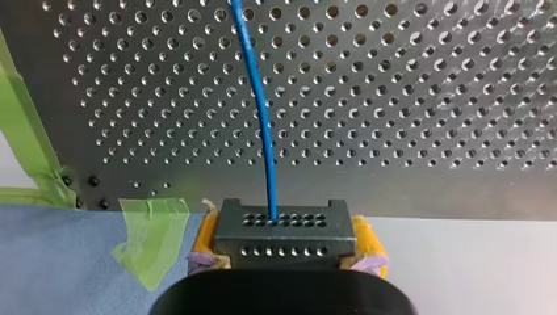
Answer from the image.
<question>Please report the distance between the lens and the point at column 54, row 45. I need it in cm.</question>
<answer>31.3 centimeters</answer>
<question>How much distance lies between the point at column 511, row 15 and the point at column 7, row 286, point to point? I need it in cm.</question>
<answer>63.7 centimeters</answer>
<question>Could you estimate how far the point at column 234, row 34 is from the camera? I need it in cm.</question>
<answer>29.5 centimeters</answer>
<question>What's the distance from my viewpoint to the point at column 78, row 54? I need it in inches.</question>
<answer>12.4 inches</answer>
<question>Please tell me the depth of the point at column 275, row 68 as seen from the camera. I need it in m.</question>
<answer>0.312 meters</answer>
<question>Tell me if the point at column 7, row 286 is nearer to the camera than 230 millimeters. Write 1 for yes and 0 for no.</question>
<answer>0</answer>
